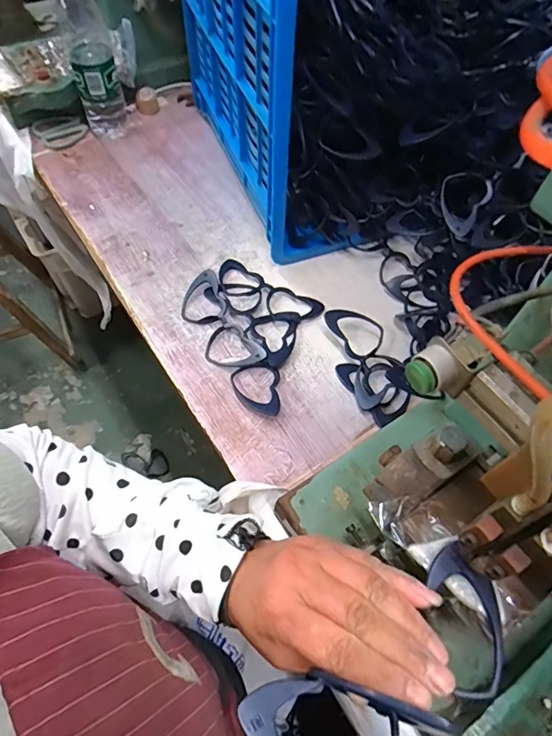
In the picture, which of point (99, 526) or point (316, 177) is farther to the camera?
point (316, 177)

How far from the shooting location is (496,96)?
51.0cm

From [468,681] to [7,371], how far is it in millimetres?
1388

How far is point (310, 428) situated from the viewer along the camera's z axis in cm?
50.9

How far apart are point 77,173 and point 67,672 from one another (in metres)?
0.704

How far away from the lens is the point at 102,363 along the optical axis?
1.369m

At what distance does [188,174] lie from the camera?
0.721 m

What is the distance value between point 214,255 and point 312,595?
496mm

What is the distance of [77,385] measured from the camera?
1.338 meters

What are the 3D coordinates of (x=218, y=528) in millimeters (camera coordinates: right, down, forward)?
(-39, 108, 310)

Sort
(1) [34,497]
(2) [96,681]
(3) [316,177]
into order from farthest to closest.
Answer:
1. (3) [316,177]
2. (1) [34,497]
3. (2) [96,681]

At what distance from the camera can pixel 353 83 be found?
1.654ft

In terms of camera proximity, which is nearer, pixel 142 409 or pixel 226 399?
pixel 226 399

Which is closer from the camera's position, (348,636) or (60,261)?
(348,636)

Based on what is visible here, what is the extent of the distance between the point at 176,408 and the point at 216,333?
30.72 inches

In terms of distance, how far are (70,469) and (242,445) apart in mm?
198

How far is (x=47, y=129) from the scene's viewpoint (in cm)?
76.5

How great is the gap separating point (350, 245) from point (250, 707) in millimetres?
558

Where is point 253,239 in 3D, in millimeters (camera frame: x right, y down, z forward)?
(-33, -184, 660)

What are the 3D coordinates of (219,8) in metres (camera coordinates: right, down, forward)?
(-0.068, -0.434, 0.555)

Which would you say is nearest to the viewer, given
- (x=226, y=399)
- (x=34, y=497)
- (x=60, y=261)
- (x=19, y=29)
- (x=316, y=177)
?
(x=34, y=497)

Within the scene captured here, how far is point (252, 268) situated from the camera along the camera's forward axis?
2.078ft

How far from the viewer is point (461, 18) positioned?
1.846 ft
